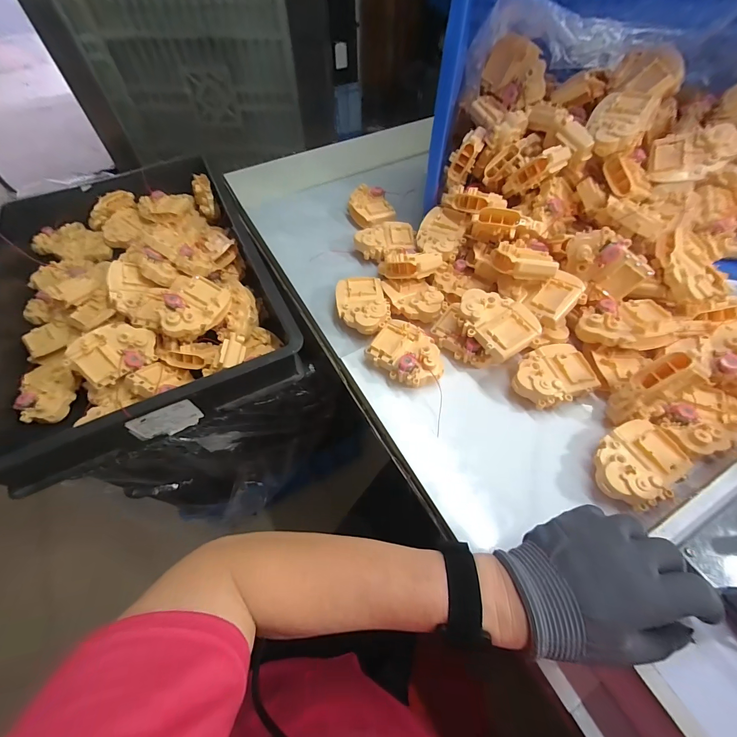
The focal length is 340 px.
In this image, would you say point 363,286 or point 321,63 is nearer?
point 363,286

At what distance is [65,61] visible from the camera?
4.522ft

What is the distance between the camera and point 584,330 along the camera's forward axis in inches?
16.75

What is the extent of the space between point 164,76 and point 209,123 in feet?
0.687

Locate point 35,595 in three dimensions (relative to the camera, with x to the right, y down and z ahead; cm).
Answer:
(-99.4, 67.7, 102.8)

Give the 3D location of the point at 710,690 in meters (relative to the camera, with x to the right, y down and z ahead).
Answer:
(0.230, 0.217, 0.232)

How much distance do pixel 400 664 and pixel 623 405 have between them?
0.425m

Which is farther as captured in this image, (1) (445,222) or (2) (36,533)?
(2) (36,533)

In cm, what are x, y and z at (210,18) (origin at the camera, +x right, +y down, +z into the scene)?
(-59.5, -131.5, 129.3)

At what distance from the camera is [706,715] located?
225 mm

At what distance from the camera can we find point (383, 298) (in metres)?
0.481

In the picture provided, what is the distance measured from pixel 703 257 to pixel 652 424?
0.776ft

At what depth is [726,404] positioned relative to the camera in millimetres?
394

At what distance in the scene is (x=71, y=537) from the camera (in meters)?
1.104

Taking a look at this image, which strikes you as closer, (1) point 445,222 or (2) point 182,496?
(1) point 445,222

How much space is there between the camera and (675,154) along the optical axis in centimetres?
48.4

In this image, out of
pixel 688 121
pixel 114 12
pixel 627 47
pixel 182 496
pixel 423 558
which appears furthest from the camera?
pixel 114 12

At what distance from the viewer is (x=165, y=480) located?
0.540m

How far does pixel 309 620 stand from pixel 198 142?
6.428ft

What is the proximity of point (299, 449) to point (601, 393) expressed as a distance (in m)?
0.563

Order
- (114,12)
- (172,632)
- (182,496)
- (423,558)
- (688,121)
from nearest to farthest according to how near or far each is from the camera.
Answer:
1. (172,632)
2. (423,558)
3. (688,121)
4. (182,496)
5. (114,12)

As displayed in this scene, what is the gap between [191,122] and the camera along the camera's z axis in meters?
1.531

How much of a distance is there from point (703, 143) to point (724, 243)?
0.452 feet
